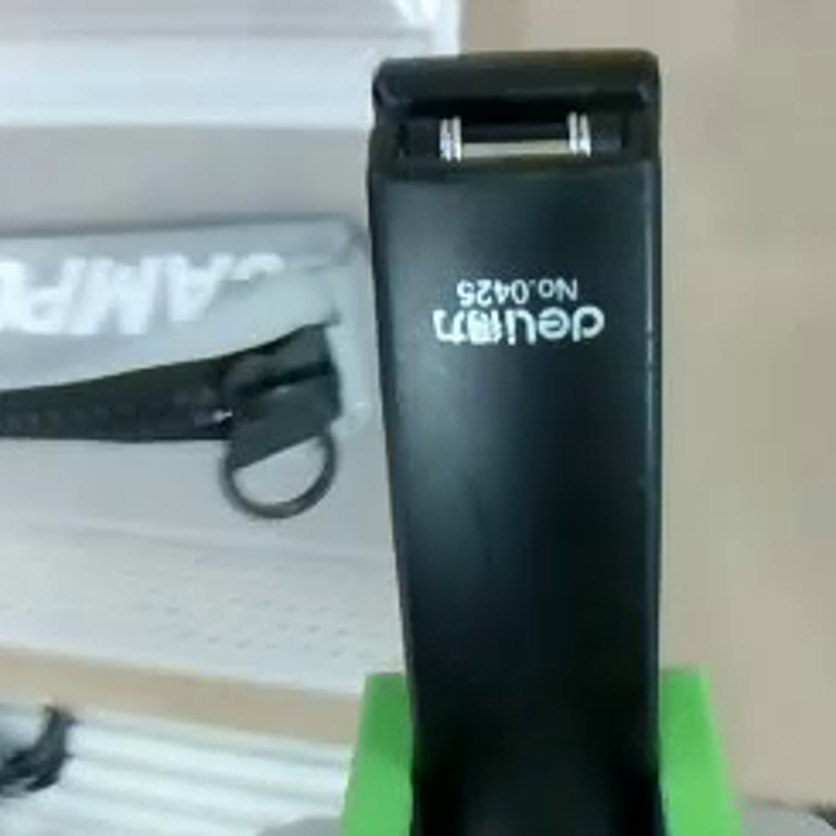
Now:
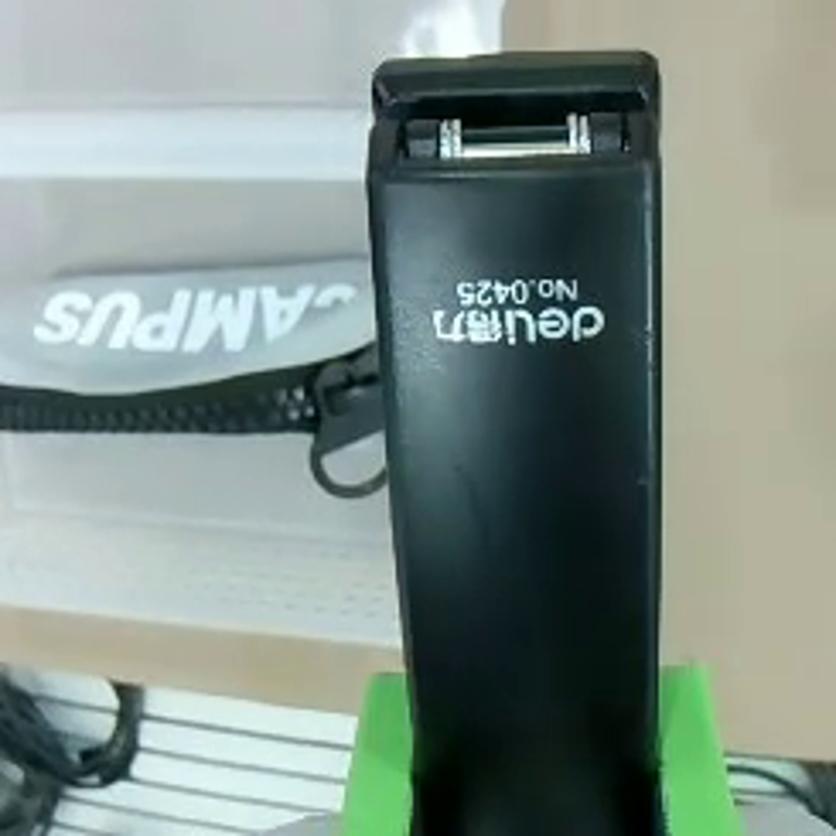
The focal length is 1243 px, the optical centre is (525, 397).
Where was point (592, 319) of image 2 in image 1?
moved
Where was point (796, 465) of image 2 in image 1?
[812, 476]
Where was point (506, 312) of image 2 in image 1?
moved
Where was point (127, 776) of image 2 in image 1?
[56, 782]
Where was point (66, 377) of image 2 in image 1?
out of view
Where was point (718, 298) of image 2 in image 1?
[723, 275]
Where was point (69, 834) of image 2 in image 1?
out of view
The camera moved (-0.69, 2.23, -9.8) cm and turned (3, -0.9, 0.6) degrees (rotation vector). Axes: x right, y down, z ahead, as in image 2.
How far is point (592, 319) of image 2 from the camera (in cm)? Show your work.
Same point in image 1: it moved, so can't triangulate
Estimated depth ≈ 10.9 cm
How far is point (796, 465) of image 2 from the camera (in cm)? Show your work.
Same point in image 1: (812, 476)
Lens distortion: small
Corrected for the turn = (812, 476) rotated by (-3, 0.9, -0.6) degrees = (835, 539)
Parallax in y = 539 - 465 = 74 px
Pixels from centre = 539 - 397 = 142 px
Depth = (focal length × move down - pixels from centre × move ahead) / parallax = (1243 × 2.23 - 142 × (-9.8)) / 74 = (2771.89 - (-1391.6)) / 74 = 4163.49 / 74 = 56.3 cm
